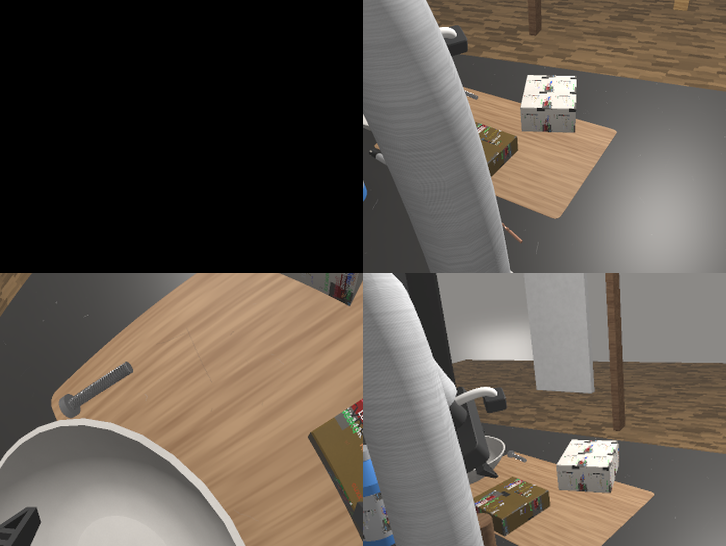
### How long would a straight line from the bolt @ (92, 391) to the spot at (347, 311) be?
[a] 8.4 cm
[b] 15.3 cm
b

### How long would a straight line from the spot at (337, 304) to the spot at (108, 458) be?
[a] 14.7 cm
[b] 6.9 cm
a

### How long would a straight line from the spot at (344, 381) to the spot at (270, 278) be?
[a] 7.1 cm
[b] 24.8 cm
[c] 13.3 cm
a

